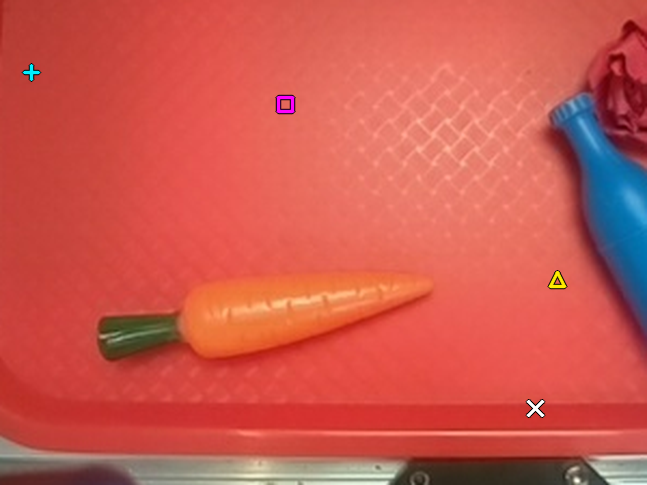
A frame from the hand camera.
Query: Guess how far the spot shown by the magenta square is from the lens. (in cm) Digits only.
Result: 29.9
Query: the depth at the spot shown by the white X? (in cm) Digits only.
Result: 27.4
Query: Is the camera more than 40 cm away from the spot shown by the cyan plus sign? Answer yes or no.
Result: No
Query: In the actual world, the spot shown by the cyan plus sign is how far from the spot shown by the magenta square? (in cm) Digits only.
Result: 10.8
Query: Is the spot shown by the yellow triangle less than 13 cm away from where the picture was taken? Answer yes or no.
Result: No
